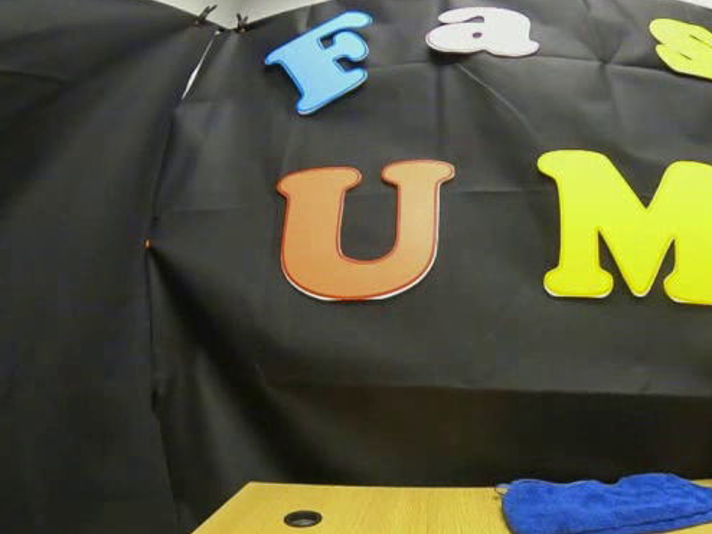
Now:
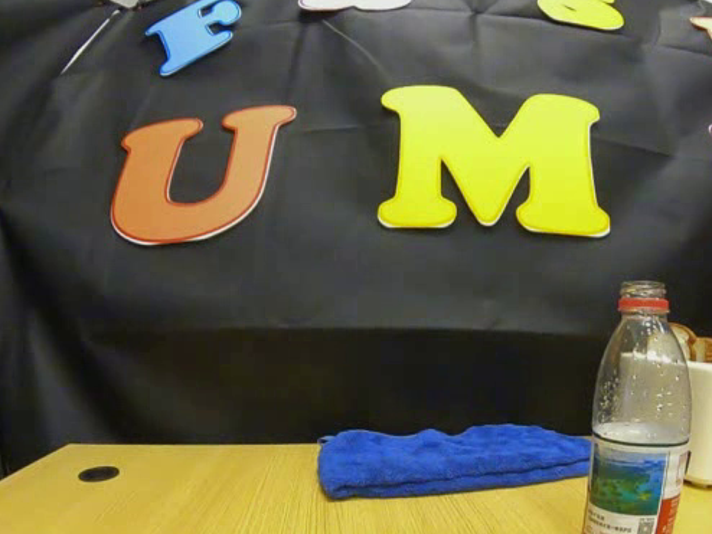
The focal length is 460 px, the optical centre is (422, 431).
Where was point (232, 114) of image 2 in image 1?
[390, 167]
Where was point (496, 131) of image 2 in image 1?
[644, 201]
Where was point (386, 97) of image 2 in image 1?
[542, 161]
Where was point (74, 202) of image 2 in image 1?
[236, 247]
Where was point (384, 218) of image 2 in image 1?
[550, 286]
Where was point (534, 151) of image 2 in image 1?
[677, 223]
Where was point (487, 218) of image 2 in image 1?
[640, 289]
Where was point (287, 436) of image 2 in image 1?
[458, 481]
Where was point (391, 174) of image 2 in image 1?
[554, 243]
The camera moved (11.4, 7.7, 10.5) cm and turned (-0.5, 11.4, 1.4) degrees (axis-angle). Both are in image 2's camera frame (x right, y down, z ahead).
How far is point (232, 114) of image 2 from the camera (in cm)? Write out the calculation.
In image 1: (390, 167)
Lens distortion: too large to triangulate
Depth by eye ≈ 53.7 cm
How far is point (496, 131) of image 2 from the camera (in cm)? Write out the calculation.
In image 1: (644, 201)
Lens distortion: too large to triangulate
Depth by eye ≈ 55.8 cm
